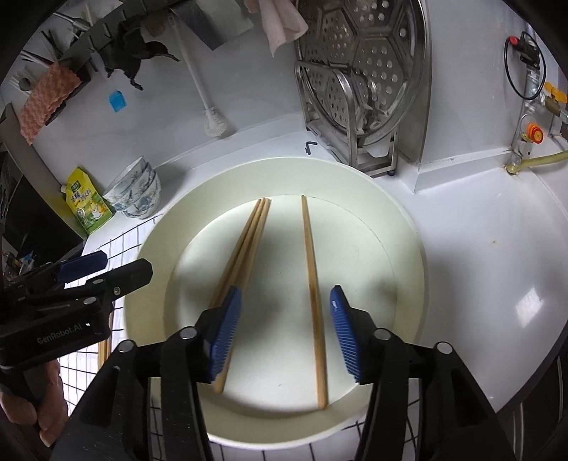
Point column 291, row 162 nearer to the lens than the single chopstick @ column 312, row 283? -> No.
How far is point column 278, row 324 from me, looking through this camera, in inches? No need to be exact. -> 8 in.
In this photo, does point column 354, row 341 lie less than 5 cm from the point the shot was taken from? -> No.
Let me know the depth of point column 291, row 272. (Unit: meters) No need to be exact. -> 0.22 m.
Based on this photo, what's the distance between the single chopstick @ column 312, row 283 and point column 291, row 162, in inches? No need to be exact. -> 6 in.
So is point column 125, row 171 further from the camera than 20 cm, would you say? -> Yes.
